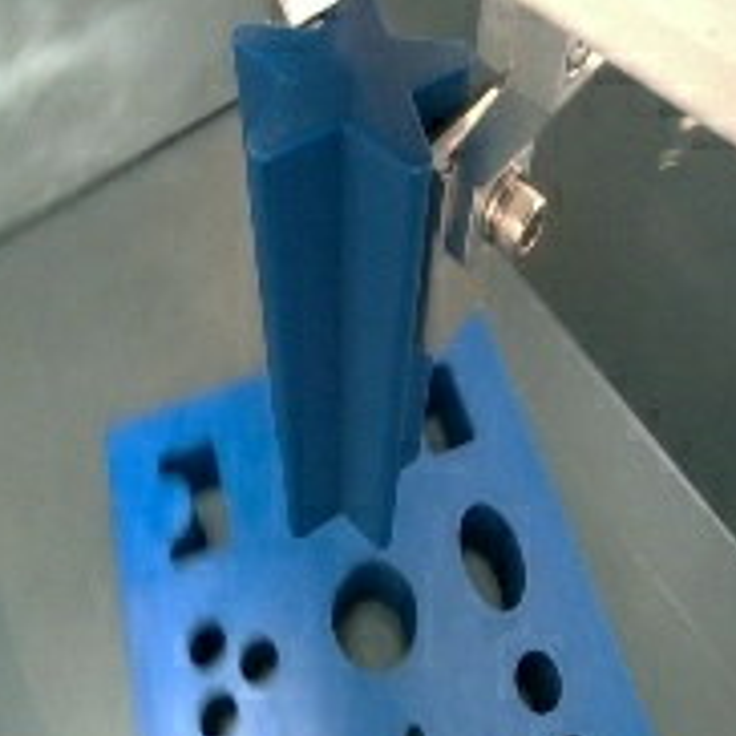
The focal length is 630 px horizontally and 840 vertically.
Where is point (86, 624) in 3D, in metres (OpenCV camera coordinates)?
(-0.160, 0.110, 0.354)

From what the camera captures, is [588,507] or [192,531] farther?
[588,507]

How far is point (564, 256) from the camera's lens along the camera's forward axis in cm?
43.9

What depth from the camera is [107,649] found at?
34.9 cm

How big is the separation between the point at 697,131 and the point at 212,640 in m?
0.333

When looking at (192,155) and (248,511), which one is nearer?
(248,511)

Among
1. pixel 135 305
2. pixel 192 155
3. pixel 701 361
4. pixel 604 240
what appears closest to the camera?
pixel 701 361

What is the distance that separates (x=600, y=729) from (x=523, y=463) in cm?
10.7

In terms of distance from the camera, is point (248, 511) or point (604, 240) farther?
point (604, 240)

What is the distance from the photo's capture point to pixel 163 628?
12.06 inches

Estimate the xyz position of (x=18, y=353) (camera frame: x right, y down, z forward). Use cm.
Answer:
(-24.0, -0.7, 42.7)

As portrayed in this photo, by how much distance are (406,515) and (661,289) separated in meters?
0.193

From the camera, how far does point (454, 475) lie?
34.7 centimetres

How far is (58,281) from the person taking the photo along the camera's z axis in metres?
0.454

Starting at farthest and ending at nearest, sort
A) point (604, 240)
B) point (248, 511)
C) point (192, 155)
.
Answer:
1. point (192, 155)
2. point (604, 240)
3. point (248, 511)

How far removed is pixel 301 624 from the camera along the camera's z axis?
31.0 cm

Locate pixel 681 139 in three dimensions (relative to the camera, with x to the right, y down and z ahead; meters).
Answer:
(0.177, -0.097, 0.358)

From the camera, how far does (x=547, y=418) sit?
42.2 centimetres

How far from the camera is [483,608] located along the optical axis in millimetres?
317

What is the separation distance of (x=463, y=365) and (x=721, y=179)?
0.160m

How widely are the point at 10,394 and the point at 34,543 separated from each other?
0.285ft

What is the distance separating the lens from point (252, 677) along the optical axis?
0.318m

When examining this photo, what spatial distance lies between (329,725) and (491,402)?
0.161m
